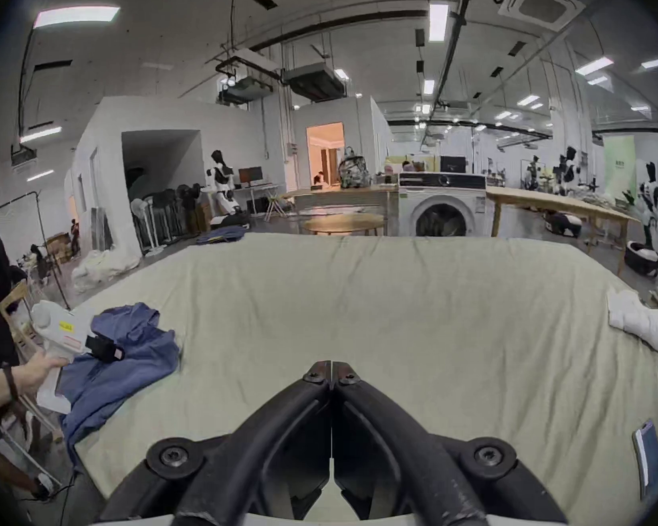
Using depth, how far is the spot at (353, 117) from the washing machine at pixel (441, 211)?
=> 5.59 m
What is the depth value of the spot at (272, 149)?
=> 5.83 m
Tell me the distance between the camera and the washing machine at pixel (441, 211).
=> 1.39 m
